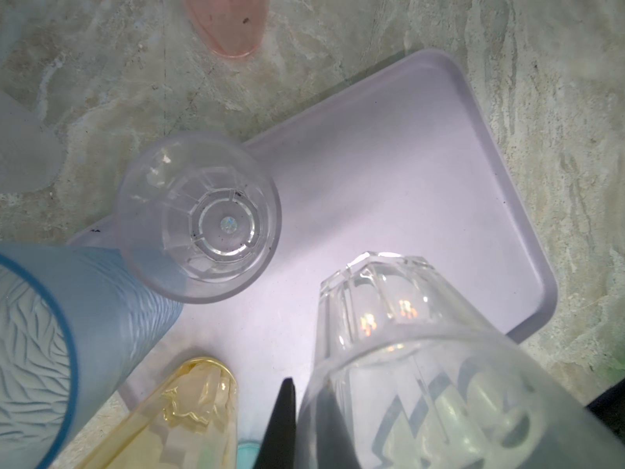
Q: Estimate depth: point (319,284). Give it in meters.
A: 0.234 meters
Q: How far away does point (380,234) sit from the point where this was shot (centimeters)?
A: 24.4 centimeters
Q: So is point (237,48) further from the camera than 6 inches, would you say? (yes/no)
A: yes
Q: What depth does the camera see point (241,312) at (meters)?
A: 0.223 meters
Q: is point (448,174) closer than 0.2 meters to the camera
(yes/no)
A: no
